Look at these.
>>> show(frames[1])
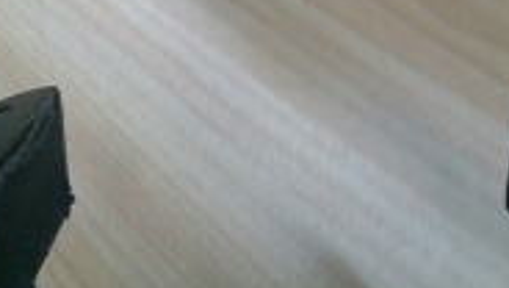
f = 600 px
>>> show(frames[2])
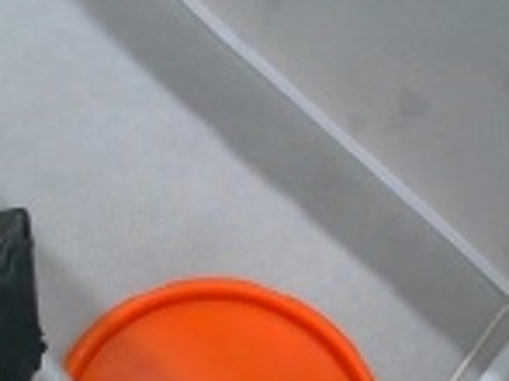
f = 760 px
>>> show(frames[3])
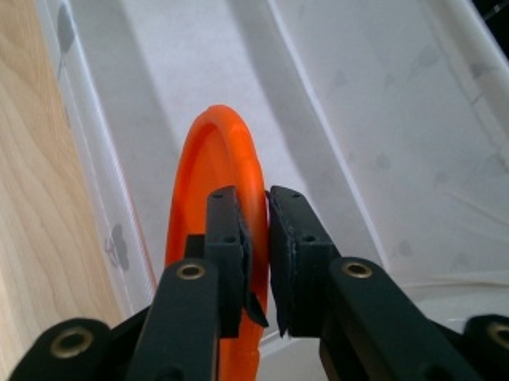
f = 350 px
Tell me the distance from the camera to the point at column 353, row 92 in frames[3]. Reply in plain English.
373 millimeters or so.
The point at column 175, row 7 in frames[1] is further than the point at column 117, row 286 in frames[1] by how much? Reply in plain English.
About 25 millimeters further away.
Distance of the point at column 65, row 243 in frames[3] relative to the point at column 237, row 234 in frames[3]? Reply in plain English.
Looks like 256 millimeters.
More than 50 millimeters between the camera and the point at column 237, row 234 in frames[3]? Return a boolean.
True
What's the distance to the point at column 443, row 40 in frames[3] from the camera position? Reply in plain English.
Depth: 281 millimeters.
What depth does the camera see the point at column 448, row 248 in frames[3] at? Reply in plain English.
325 millimeters or so.
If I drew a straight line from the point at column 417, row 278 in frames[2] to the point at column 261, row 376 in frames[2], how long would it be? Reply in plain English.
Around 109 millimeters, point to point.
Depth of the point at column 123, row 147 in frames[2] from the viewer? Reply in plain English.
404 millimeters or so.
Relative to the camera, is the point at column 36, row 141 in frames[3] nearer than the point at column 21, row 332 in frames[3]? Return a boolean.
False
